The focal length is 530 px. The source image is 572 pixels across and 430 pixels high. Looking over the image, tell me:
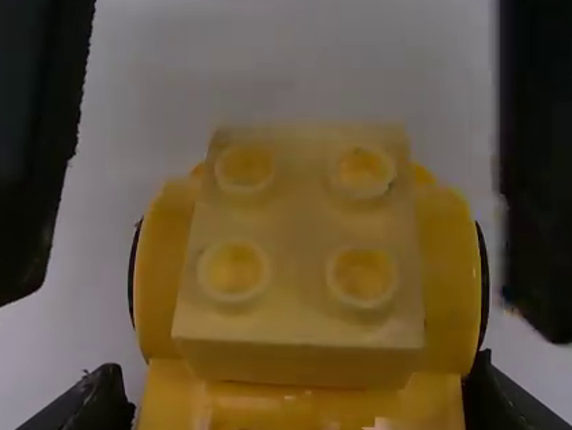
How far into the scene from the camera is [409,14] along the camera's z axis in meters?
0.153

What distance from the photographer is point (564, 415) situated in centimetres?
9.9

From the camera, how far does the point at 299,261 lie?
0.078 metres

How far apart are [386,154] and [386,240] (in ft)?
0.045

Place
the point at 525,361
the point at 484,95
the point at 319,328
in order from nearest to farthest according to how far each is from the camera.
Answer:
the point at 319,328
the point at 525,361
the point at 484,95

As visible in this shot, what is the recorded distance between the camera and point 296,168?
86mm

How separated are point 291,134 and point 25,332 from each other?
0.075m

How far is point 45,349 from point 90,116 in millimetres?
64

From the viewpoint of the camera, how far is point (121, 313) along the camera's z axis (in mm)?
116

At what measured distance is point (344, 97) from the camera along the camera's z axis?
0.459 feet

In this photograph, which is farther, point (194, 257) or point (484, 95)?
point (484, 95)

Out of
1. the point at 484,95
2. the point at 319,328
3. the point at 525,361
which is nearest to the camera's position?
the point at 319,328

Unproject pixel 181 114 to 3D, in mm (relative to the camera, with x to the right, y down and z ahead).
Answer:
(-28, -27, 142)

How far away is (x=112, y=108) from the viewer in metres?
0.145

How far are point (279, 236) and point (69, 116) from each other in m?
0.035

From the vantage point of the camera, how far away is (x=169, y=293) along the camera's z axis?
0.289 feet

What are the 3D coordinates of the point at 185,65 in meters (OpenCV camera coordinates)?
(-0.029, -0.042, 0.150)

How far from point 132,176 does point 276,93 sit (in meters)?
0.044

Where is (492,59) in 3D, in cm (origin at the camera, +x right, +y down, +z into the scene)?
(5.6, -4.2, 14.2)

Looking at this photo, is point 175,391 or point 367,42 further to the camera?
point 367,42

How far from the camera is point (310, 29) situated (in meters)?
0.153

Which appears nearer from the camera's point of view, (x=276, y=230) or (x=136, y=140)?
(x=276, y=230)

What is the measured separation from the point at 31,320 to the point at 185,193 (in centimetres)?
5.2
